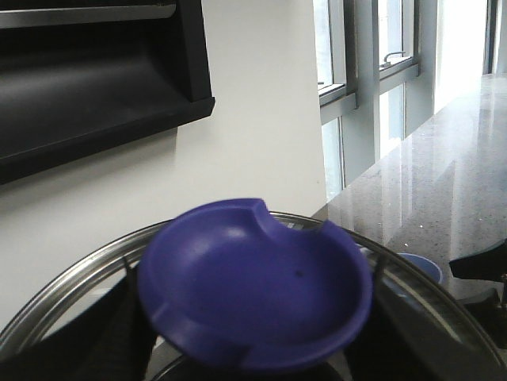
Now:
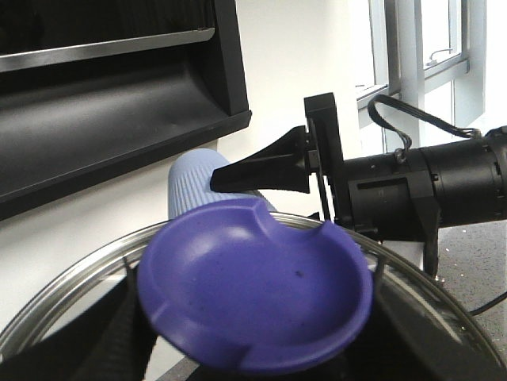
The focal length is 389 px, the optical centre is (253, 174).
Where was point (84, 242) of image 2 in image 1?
[22, 239]
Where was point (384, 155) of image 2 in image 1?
moved
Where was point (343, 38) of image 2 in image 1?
[307, 30]
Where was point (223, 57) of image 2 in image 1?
[184, 37]
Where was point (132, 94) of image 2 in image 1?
[81, 73]
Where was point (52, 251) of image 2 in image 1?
out of view
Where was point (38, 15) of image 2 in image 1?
out of view
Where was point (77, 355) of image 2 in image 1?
on the gripper
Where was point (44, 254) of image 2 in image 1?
out of view
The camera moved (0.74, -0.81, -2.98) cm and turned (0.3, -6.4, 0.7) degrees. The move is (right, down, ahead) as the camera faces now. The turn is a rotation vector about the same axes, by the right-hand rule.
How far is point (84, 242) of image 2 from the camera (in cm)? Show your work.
Same point in image 1: (22, 239)
Lens distortion: small
With the camera's turn undone = (22, 239) rotated by (-0.3, 6.4, -0.7) degrees = (78, 240)
Shift in x = 78 - 84 = -6 px, too small to triangulate
Depth by eye ≈ 45.1 cm
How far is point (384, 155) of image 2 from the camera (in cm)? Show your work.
Same point in image 1: it moved, so can't triangulate
Depth by eye ≈ 26.3 cm
